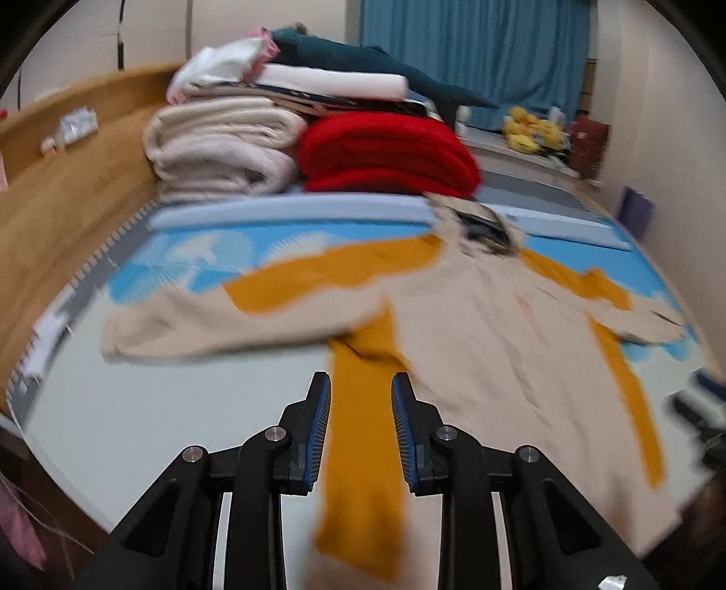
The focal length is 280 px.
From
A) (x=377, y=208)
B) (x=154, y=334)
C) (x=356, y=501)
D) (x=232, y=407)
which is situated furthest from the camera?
(x=377, y=208)

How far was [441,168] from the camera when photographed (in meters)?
0.743

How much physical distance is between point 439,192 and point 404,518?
83.8 cm

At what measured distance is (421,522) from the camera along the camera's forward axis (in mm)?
241

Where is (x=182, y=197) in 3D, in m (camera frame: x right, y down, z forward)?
(-0.635, -0.395, 0.788)

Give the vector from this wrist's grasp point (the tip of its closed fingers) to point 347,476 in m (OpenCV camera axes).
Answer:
(-0.016, 0.157, 0.148)

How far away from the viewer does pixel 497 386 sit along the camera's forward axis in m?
0.365

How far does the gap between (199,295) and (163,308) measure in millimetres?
79

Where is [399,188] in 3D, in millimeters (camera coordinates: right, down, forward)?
(116, -372, 804)

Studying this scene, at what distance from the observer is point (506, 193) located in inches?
38.40

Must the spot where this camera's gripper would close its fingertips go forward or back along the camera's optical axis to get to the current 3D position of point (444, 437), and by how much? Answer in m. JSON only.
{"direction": "back", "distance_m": 0.054}

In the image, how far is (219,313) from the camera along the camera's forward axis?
1.428 feet

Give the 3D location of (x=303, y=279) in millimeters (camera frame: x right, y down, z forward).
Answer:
(-106, -54, 506)

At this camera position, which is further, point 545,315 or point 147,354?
point 545,315

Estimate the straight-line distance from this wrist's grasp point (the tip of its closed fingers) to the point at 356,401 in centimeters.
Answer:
23.9

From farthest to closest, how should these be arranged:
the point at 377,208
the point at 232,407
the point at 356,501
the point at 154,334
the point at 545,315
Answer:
the point at 377,208
the point at 545,315
the point at 154,334
the point at 232,407
the point at 356,501

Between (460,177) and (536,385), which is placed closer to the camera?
(536,385)

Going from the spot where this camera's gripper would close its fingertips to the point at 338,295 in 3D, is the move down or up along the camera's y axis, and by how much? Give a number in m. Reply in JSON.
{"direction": "up", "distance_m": 0.056}

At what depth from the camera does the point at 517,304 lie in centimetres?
49.9

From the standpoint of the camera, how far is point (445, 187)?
789mm

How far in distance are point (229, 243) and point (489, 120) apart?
1.885 metres

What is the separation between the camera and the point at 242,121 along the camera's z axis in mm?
676

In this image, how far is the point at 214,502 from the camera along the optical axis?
6.0 cm

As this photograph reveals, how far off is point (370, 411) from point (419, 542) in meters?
0.181

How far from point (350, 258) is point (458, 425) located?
37.8 cm

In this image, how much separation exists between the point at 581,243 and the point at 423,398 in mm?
876

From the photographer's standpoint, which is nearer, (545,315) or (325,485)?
(325,485)
